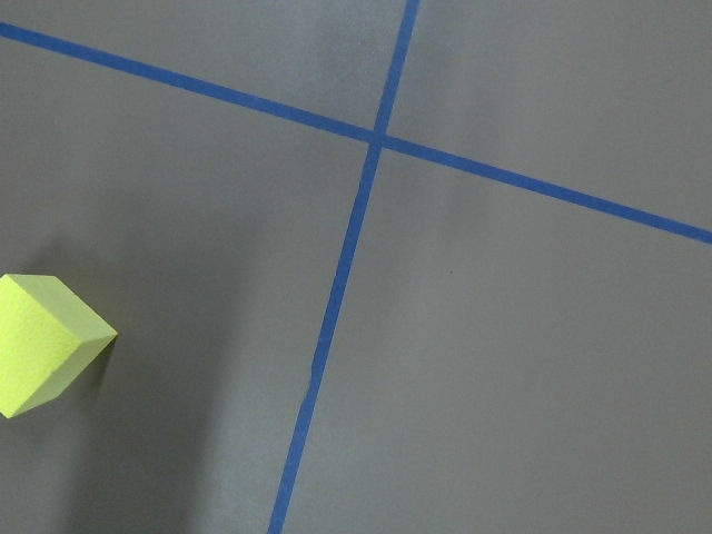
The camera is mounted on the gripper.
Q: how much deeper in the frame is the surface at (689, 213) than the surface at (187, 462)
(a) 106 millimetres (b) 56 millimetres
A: (b)
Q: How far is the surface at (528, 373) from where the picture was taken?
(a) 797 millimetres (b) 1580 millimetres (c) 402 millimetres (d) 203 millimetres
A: (c)
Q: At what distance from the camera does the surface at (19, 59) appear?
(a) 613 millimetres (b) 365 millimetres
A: (b)
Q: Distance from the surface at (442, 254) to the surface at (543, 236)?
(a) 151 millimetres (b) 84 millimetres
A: (b)
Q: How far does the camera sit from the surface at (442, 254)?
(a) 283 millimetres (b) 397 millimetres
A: (b)
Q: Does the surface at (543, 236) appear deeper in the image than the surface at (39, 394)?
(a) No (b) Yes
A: (b)
